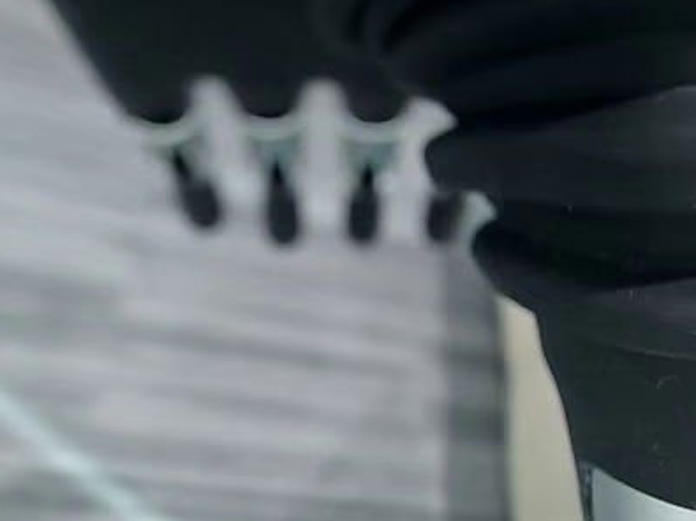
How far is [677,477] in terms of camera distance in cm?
8.9

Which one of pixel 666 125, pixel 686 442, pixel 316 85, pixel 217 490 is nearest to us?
pixel 666 125

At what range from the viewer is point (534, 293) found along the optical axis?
8.6 cm

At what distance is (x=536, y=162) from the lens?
7.5 cm

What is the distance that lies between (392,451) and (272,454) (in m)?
0.126

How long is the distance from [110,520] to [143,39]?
484 mm

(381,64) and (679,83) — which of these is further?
(381,64)

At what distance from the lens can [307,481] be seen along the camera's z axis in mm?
519

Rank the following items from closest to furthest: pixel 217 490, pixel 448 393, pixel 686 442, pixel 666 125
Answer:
pixel 666 125 → pixel 686 442 → pixel 217 490 → pixel 448 393

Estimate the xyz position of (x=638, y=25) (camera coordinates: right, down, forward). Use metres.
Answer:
(0.031, -0.025, 0.064)

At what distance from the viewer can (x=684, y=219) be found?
0.226 ft

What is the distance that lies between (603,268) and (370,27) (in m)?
0.048

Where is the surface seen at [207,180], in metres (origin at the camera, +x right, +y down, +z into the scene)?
(-0.037, -0.021, 0.151)

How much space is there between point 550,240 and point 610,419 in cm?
3.5

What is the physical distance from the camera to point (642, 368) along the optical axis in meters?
0.085

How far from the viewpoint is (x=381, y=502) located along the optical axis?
52.8 cm

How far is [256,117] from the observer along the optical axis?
0.413ft

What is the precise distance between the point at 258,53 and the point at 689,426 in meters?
0.093

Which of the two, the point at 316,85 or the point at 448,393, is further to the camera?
the point at 448,393

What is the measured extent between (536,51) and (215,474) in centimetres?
51.1

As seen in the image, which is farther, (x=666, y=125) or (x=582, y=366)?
(x=582, y=366)

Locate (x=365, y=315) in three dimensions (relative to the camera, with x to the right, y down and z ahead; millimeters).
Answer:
(20, 65, 633)

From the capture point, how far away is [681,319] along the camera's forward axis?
7.2cm
